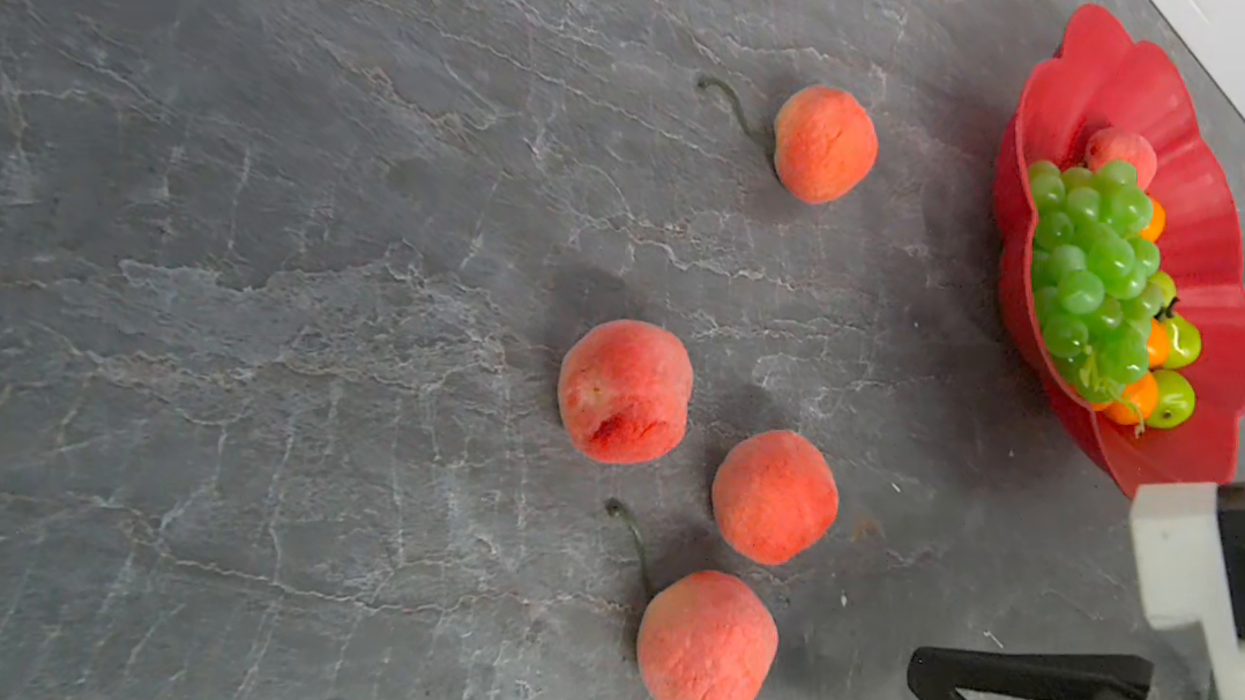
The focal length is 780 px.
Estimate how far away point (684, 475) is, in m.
0.275
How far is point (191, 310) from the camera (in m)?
0.195
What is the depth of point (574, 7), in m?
0.277
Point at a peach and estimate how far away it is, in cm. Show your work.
Pixel: (624, 377)
Edge pixels: (559, 392), (691, 392)
Size in pixels = 691 - 559 = 132 px
Actual size ≈ 3.9 cm
Distance from the camera = focal length * actual size / size in pixels = 780 * 3.9 / 132 = 23.0 cm
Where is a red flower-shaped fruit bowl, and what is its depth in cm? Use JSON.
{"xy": [1109, 83], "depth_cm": 45.3}
